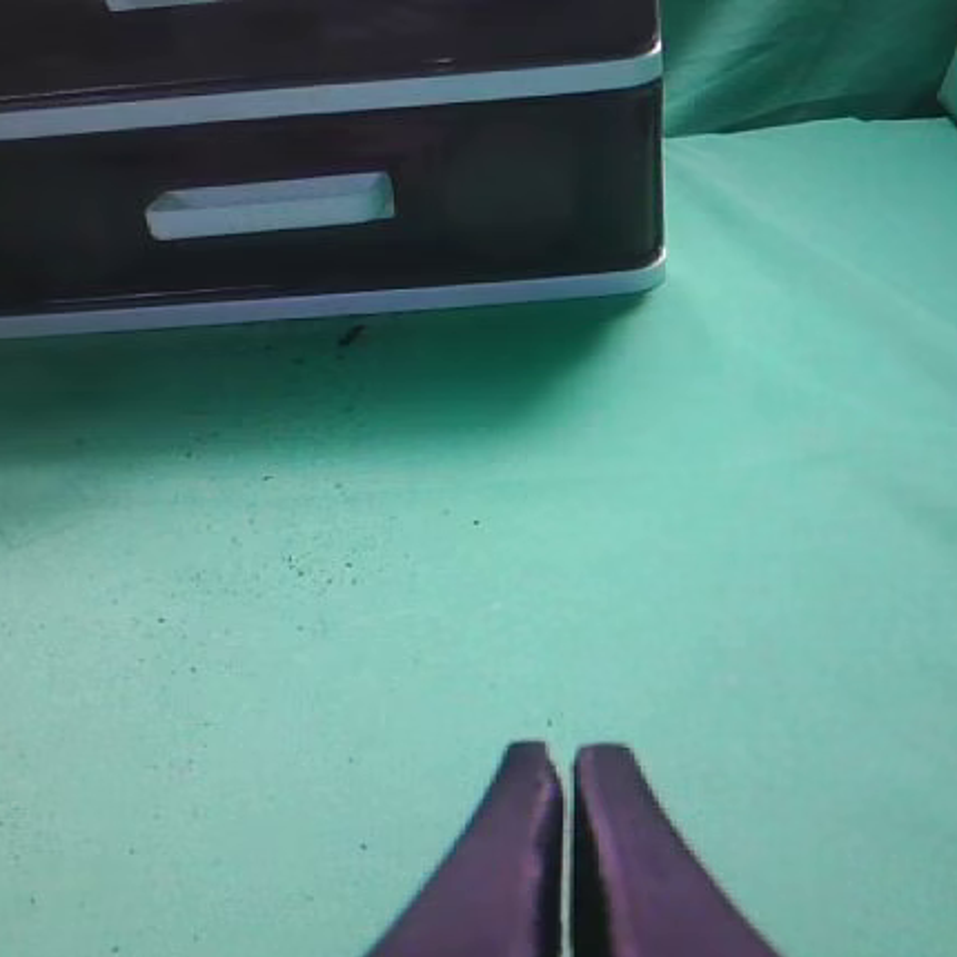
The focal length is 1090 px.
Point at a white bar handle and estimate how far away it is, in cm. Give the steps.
Position in the image: (343, 199)
Opposite edges: (147, 218), (393, 195)
Size in the image = √((393 − 147)² + (218 − 195)²) = 247 px
Physical size ≈ 10.4 cm
Depth = focal length × physical size / size in the image = 1090 × 10.4 / 247 = 45.9 cm
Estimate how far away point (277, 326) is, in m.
0.513
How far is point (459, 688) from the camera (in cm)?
31.8
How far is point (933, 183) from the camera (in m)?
0.562
